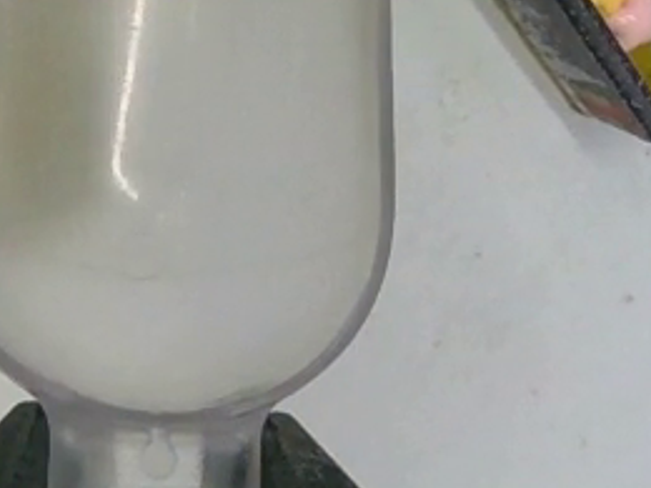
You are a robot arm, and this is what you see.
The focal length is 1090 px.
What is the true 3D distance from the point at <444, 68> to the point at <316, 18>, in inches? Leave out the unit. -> 9.6
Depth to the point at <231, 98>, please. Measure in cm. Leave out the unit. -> 12.4
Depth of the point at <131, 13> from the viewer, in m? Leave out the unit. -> 0.122
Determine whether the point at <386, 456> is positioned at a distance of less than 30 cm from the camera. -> no
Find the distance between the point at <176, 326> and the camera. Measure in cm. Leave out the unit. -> 11.9
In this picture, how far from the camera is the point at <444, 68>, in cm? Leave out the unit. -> 37.0
